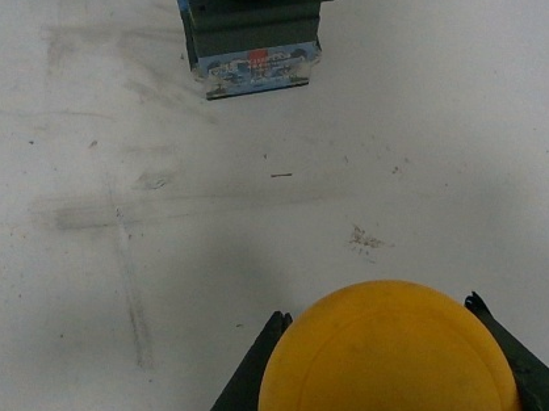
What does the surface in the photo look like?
It is a plain whitish-grey surface with smudges, scuffs and bits of dirt on it.

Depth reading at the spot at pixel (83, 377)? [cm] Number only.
13.8

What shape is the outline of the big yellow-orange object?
Round, like a circle

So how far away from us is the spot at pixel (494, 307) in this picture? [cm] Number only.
14.6

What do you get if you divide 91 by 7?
Dividing 91 by 7 gives 13.

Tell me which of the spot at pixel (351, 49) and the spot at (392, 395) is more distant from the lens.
spot at pixel (351, 49)

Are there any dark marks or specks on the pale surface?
Yes, there are

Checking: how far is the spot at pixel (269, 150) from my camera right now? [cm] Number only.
15.6

